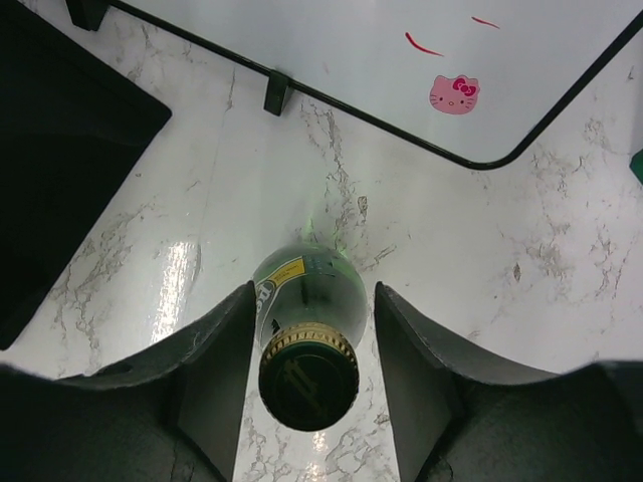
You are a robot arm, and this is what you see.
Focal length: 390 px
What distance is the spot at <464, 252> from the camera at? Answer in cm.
29.5 centimeters.
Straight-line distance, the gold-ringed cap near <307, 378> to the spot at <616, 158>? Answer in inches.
12.5 inches.
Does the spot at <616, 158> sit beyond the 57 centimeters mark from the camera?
No.
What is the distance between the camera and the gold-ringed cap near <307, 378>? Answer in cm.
10.4 centimeters.
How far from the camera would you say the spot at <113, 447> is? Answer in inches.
2.1 inches.
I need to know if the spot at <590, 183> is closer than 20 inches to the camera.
Yes.
